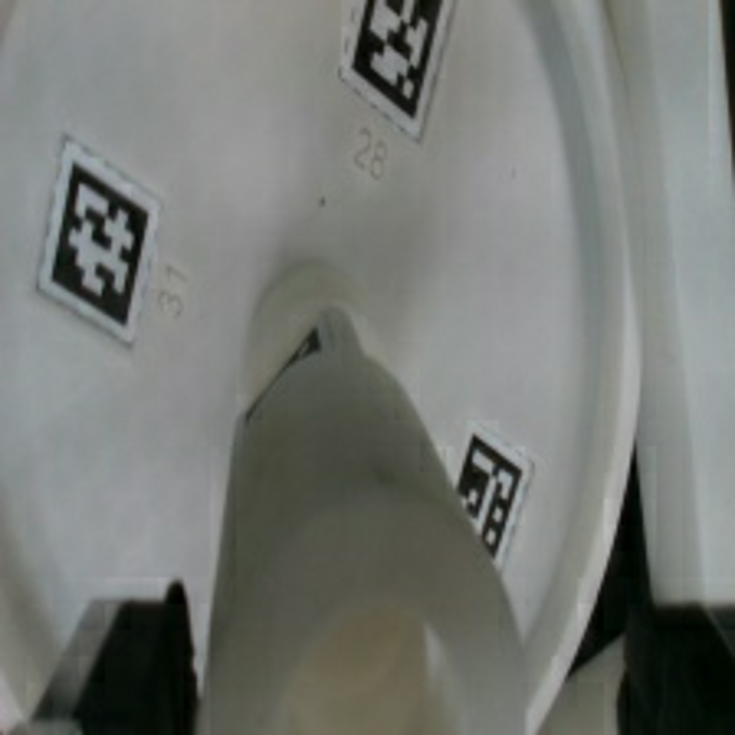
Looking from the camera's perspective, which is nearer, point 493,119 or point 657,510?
point 493,119

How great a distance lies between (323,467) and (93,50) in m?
0.11

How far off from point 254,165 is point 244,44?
0.060ft

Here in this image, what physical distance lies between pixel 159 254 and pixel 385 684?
98mm

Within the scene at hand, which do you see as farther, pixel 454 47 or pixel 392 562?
pixel 454 47

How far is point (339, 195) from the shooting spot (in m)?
0.15

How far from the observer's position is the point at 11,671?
146mm

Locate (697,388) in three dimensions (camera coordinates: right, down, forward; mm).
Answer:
(97, 5, 156)

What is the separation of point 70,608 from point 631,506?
0.19 m

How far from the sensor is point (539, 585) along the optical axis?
0.19 metres

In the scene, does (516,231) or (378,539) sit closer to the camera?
(378,539)

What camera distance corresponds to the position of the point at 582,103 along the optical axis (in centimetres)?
15.8

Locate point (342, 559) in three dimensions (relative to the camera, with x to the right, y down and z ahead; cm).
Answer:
(-0.4, 1.3, 6.2)

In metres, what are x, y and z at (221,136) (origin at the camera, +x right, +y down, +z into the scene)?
(-0.042, -0.035, 0.144)

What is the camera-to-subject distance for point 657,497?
0.595ft

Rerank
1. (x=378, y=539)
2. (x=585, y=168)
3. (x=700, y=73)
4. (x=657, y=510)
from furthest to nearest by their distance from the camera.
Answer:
(x=657, y=510) → (x=585, y=168) → (x=700, y=73) → (x=378, y=539)

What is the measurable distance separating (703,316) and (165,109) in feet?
0.51

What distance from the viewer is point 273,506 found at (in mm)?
68

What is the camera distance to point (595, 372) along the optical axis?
17.3 centimetres

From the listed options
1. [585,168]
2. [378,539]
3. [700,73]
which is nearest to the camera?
[378,539]

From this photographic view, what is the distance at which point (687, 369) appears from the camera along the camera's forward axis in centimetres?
15.5

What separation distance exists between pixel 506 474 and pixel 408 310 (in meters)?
0.05

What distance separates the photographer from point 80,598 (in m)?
0.16
